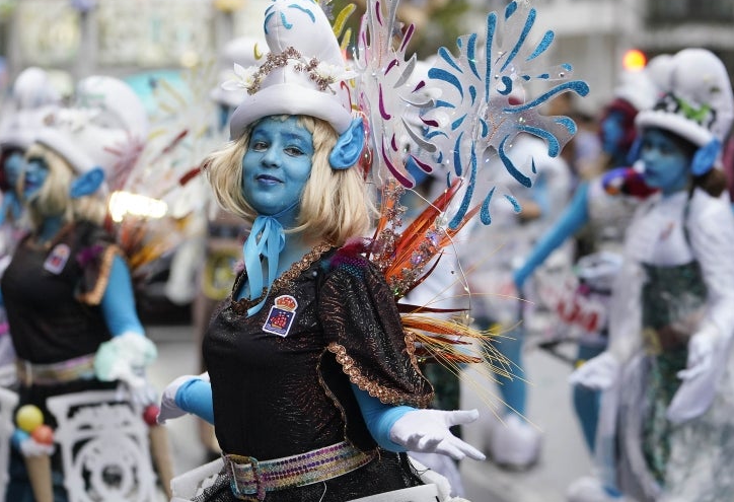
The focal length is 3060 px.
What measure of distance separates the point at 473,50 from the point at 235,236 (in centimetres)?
1024

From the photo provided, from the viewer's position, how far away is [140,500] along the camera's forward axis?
1127 centimetres

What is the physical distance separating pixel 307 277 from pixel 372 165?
1.87 feet

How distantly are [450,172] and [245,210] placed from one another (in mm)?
562

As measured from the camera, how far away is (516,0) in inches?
294

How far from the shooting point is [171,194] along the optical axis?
39.5 ft

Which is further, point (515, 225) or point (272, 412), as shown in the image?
point (515, 225)

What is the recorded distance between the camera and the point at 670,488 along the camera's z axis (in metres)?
11.8

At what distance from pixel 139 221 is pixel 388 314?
4.23m

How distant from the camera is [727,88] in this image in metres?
12.3

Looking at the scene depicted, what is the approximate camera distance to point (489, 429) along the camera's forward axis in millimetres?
17751

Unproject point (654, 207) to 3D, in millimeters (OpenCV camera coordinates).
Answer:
(1140, -173, 12155)

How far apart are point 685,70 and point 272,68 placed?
501 cm

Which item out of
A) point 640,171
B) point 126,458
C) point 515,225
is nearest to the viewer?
point 126,458

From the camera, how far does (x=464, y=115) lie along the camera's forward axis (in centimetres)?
773

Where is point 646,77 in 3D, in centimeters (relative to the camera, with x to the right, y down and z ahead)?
(144, -89, 1580)

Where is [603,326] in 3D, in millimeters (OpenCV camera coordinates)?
(1153, 365, 14917)

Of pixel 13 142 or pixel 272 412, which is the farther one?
pixel 13 142

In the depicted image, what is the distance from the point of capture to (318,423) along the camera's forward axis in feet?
23.7

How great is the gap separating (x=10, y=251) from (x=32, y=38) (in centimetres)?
1358

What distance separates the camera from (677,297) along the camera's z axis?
39.0 feet

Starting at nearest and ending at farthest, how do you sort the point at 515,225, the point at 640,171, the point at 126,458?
the point at 126,458, the point at 640,171, the point at 515,225

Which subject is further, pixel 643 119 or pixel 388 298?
pixel 643 119
